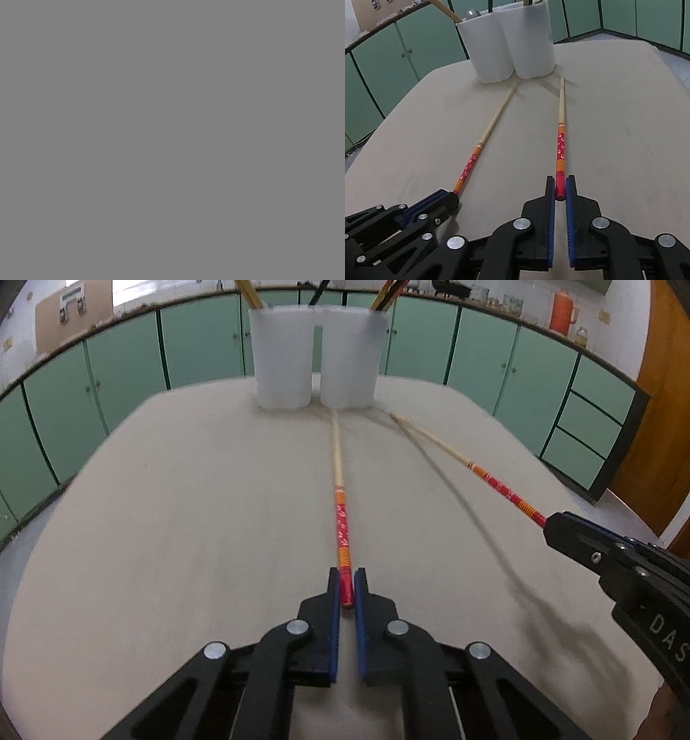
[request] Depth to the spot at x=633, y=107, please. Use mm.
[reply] 219 mm
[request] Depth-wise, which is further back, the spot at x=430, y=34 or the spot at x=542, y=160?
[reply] The spot at x=430, y=34
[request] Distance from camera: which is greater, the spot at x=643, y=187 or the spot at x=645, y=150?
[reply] The spot at x=645, y=150
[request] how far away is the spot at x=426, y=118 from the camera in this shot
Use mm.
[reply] 350 mm
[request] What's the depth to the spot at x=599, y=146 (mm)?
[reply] 196 mm
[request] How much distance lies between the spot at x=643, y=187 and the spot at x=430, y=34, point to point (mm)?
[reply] 1661 mm
